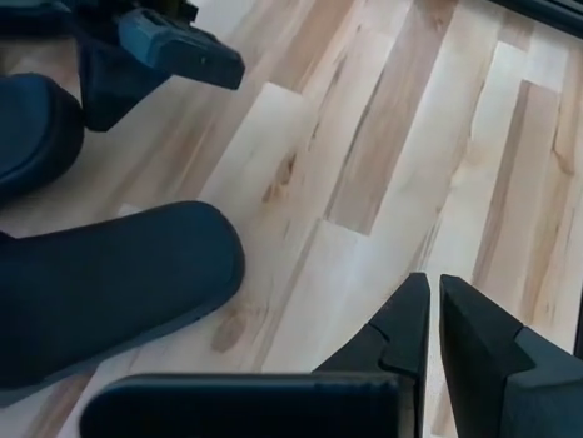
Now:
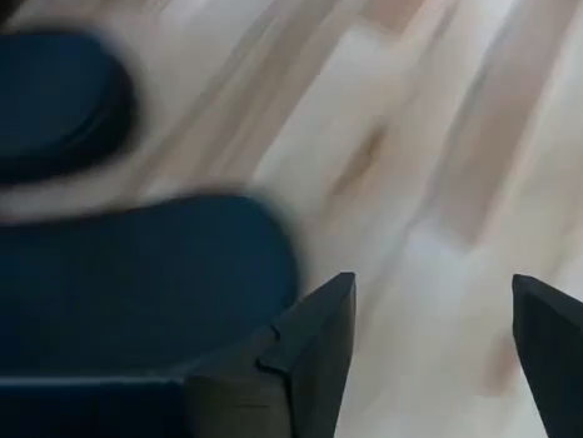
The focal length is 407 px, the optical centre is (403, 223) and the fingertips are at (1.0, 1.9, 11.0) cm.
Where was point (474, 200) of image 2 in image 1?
[365, 200]
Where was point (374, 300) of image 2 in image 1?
[297, 278]
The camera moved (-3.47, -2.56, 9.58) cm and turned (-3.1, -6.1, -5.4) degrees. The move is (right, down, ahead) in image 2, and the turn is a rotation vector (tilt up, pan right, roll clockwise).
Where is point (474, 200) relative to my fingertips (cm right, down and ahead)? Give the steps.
Match in image 1: (365, 200)
Lens distortion: small
With the camera's turn undone = (365, 200) rotated by (3.1, 6.1, 5.4) degrees = (412, 177)
Shift in x = 412 − 474 = -62 px
Pixels from centre = 412 − 403 = 9 px
Depth = (focal length × move right − pixels from centre × move ahead) ÷ shift = (407 × (-3.47) − 9 × 9.58) ÷ (-62) = (-1412.29 − 86.22) ÷ (-62) = -1498.51 ÷ (-62) = 24.2 cm
Right of the camera = (x − centre x) × depth ÷ focal length = (474 − 403) × 24.2 ÷ 407 = 4.2 cm
Down from the camera = (y − centre y) × depth ÷ focal length = (200 − 223) × 24.2 ÷ 407 = -1.4 cm
From the fingertips = (right, down, depth) − fingertips = (4.2, -1.4, 24.2) − (1.0, 1.9, 11.0) = (3.2, -3.3, 13.2) cm
Between the fingers? no
